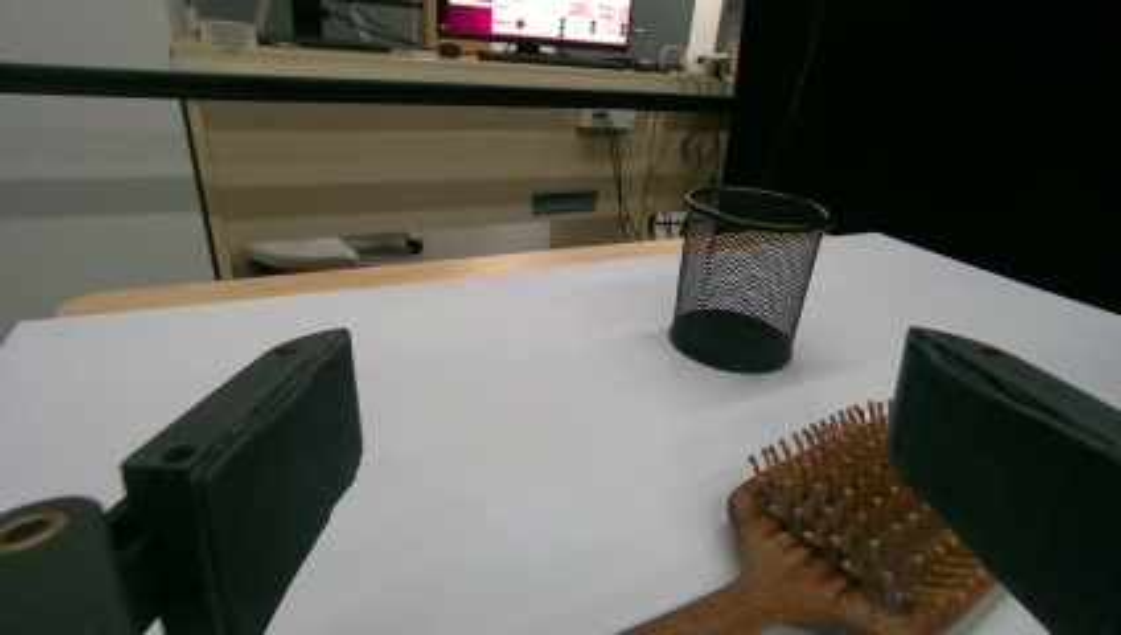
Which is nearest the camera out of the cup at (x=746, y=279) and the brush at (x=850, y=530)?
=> The brush.
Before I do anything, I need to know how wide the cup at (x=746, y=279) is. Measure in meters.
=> Approx. 0.078 meters.
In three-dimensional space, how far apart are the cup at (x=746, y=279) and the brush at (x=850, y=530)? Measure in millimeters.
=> Approx. 165 millimeters.
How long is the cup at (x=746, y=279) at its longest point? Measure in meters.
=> Approx. 0.125 meters.
